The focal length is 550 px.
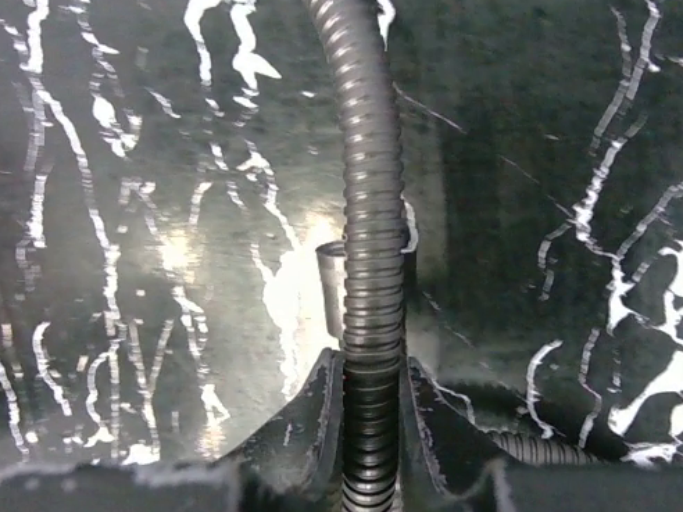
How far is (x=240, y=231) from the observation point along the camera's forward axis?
181 mm

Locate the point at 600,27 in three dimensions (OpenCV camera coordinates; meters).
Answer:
(0.064, -0.057, 0.133)

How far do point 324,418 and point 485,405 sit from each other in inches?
3.16

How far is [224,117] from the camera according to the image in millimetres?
174

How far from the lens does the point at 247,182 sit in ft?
0.577

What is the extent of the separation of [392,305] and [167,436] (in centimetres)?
13.4

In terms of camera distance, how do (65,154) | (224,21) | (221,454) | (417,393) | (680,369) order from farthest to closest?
1. (65,154)
2. (224,21)
3. (680,369)
4. (417,393)
5. (221,454)

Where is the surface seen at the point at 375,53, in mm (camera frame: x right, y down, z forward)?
(7, -42, 115)

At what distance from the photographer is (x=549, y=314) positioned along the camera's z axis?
152mm

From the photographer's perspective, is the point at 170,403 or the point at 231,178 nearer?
the point at 231,178

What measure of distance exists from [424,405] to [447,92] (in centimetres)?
8.9

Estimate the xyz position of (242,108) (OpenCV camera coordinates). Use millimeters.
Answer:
(-30, -44, 171)

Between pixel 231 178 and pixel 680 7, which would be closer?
pixel 680 7

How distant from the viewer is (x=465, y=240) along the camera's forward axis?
0.156 meters

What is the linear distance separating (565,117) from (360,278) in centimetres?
7.2

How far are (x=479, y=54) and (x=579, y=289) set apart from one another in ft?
0.228

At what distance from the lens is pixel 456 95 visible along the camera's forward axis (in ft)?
0.487

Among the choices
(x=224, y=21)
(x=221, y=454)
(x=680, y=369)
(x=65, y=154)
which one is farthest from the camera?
(x=65, y=154)

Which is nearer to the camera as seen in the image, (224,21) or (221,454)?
(221,454)

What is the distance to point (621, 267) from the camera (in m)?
0.143

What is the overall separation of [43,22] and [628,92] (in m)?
0.181

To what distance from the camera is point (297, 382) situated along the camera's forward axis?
18.6cm

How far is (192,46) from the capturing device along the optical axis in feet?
0.564
